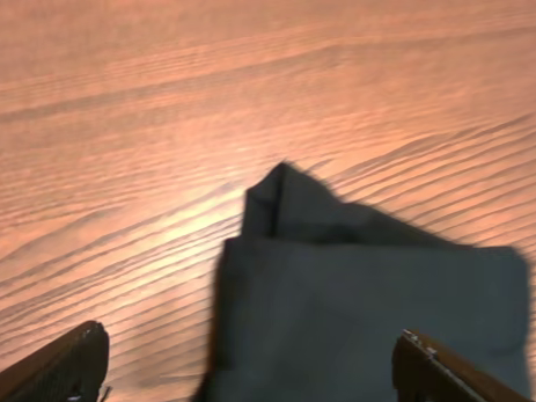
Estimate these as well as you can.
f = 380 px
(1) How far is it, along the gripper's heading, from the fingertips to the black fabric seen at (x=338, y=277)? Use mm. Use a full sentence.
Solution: The approach depth from the fingertips to the black fabric seen at (x=338, y=277) is about 135 millimeters.
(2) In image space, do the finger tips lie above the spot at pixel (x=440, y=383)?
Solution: Yes.
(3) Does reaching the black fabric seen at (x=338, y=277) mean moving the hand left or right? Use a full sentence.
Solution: In the photo, the black fabric seen at (x=338, y=277) is found to the right of the gripper.
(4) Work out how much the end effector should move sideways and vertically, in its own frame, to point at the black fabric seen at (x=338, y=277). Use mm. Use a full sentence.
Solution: To line the gripper up with the black fabric seen at (x=338, y=277) in its own frame, it should move 57 millimeters right and 79 millimeters down.
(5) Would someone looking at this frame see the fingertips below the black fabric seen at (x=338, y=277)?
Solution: Yes.
